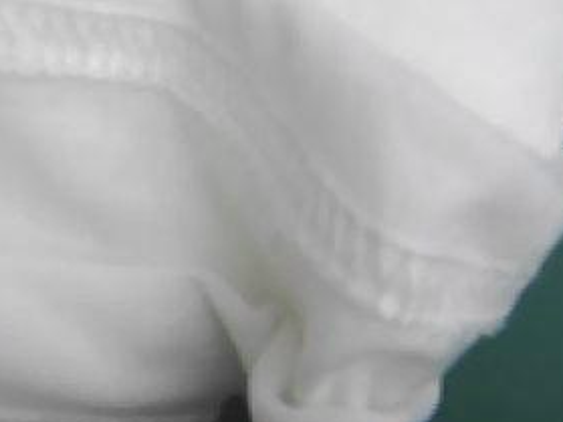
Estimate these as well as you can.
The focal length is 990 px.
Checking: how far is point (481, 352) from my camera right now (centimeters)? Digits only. 16.2
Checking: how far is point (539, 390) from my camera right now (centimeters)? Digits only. 16.3
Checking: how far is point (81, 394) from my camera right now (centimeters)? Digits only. 13.3
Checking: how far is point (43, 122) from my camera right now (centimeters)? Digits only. 13.4
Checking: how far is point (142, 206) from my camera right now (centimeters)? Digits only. 13.5
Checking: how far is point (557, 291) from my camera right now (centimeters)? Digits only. 15.9
